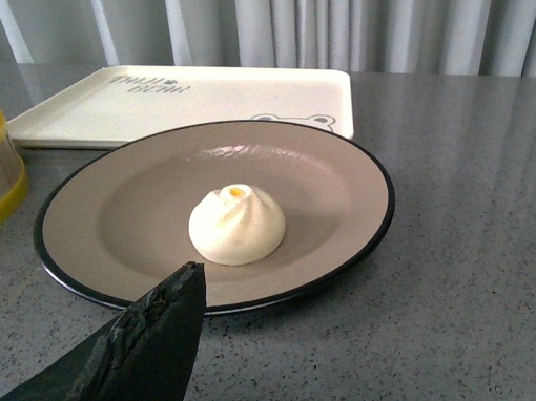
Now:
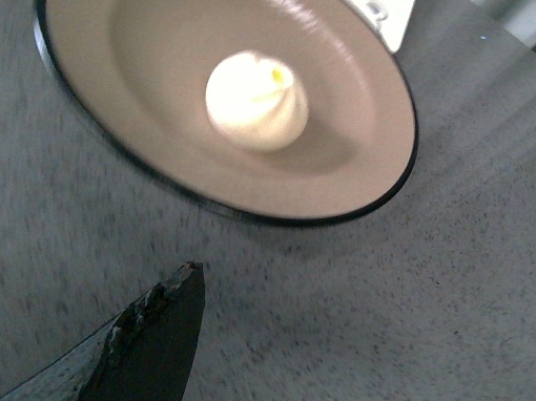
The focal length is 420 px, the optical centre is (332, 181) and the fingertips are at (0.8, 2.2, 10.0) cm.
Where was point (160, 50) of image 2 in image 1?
[147, 231]
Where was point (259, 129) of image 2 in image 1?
[241, 239]
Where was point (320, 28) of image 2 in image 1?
[272, 152]
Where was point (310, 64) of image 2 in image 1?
[277, 179]
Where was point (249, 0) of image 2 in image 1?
[207, 164]
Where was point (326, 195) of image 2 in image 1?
[323, 260]
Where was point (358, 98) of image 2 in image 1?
[327, 180]
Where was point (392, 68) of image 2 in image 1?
[344, 144]
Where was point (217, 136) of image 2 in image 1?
[216, 266]
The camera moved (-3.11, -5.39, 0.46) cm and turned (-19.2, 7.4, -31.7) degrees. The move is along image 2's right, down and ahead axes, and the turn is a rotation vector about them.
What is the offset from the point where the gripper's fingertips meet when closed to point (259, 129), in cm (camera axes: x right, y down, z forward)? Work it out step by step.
In image 1: (241, 239)
Lens distortion: small
Without the rotation = (241, 239) rotated by (19.2, -7.4, 31.7) degrees = (202, 26)
Parallax in y = 26 - 129 = -103 px
Pixels from centre = 26 - 181 = -155 px
Depth = (focal length × move down - pixels from centre × move ahead) / parallax = (420 × (-5.39) - (-155) × 0.46) / (-103) = (-2263.8 - (-71.3)) / (-103) = -2192.5 / (-103) = 21.3 cm
Right of the camera = (x - centre x) × depth / focal length = (259 - 332) × 21.3 / 420 = -3.7 cm
Down from the camera = (y - centre y) × depth / focal length = (129 - 181) × 21.3 / 420 = -2.6 cm
From the fingertips = (right, down, depth) - fingertips = (-3.7, -2.6, 21.3) - (0.8, 2.2, 10.0) = (-4.5, -4.8, 11.3) cm
Between the fingers? no
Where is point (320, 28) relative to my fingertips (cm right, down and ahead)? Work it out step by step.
In image 1: (272, 152)
Lens distortion: small
Without the rotation = (272, 152) rotated by (19.2, -7.4, 31.7) degrees = (278, -42)
Parallax in y = -42 - 28 = -70 px
Pixels from centre = -42 - 181 = -223 px
Depth = (focal length × move down - pixels from centre × move ahead) / parallax = (420 × (-5.39) - (-223) × 0.46) / (-70) = (-2263.8 - (-102.58)) / (-70) = -2161.22 / (-70) = 30.9 cm
Right of the camera = (x - centre x) × depth / focal length = (320 - 332) × 30.9 / 420 = -0.9 cm
Down from the camera = (y - centre y) × depth / focal length = (28 - 181) × 30.9 / 420 = -11.3 cm
From the fingertips = (right, down, depth) - fingertips = (-0.9, -11.3, 30.9) - (0.8, 2.2, 10.0) = (-1.7, -13.5, 20.9) cm
Between the fingers? no
